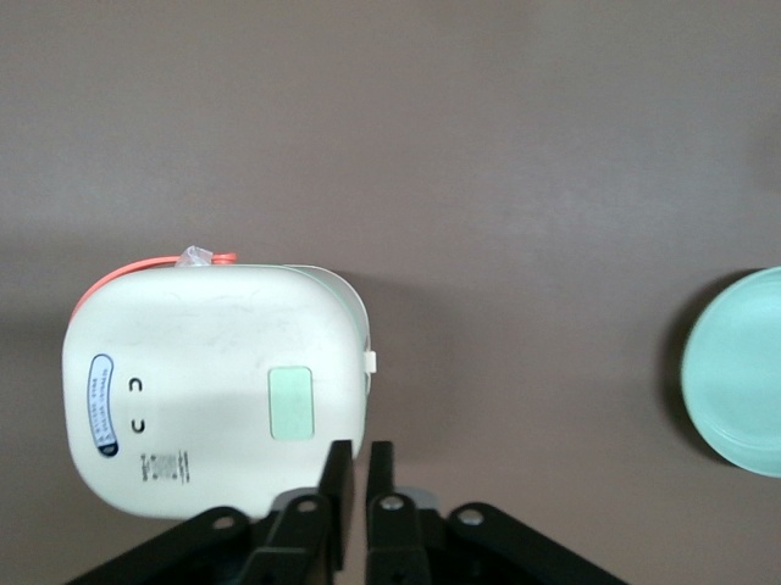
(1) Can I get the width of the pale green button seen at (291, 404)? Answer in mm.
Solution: About 26 millimetres, judging by the image.
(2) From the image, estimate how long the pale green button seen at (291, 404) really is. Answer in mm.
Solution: Roughly 46 millimetres at its longest.
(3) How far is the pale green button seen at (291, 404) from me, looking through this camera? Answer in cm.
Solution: I'd estimate 28.0 centimetres.
